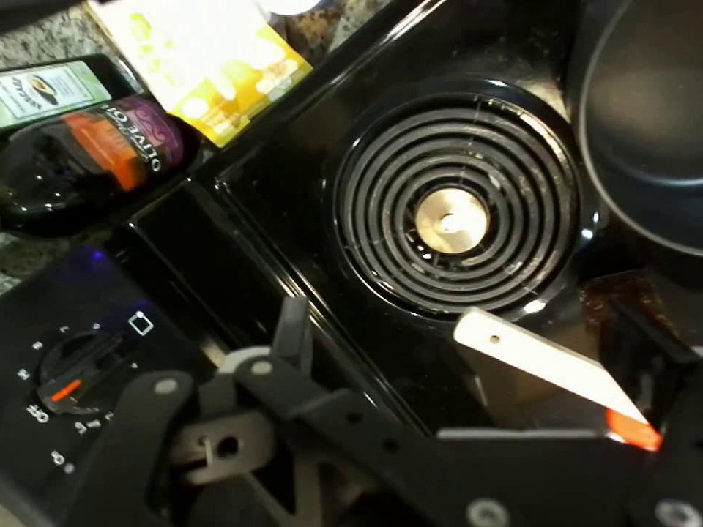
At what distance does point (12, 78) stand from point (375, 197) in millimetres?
304

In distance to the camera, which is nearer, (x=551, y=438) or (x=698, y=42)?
(x=551, y=438)

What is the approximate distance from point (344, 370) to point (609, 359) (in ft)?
1.363

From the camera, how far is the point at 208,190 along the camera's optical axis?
1.634 feet

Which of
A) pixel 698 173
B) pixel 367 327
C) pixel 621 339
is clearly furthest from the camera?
pixel 367 327

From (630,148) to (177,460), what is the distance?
39.5cm

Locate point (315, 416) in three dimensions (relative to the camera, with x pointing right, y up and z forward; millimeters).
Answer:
(-6, -26, 92)

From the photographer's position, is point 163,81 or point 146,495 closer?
point 146,495

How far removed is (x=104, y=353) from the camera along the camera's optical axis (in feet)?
1.148

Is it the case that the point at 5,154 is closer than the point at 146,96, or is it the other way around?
the point at 5,154

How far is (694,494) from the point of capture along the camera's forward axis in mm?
72

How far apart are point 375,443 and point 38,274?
0.329 metres

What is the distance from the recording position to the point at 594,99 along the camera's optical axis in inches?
15.03

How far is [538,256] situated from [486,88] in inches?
5.71

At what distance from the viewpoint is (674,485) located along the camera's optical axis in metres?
0.073

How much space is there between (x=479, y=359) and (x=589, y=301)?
133 millimetres

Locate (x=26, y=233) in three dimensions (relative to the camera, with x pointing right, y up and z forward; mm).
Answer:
(-235, 21, 392)

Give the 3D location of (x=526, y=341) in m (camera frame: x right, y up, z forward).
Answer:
(0.105, -0.047, 0.319)

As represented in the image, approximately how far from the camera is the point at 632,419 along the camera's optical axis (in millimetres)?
329

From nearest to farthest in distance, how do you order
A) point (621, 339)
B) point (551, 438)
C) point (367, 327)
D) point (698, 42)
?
point (551, 438) < point (621, 339) < point (698, 42) < point (367, 327)

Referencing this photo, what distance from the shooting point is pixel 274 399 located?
0.344 feet

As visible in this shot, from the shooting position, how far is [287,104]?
1.479 ft

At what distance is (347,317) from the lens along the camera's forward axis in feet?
1.780
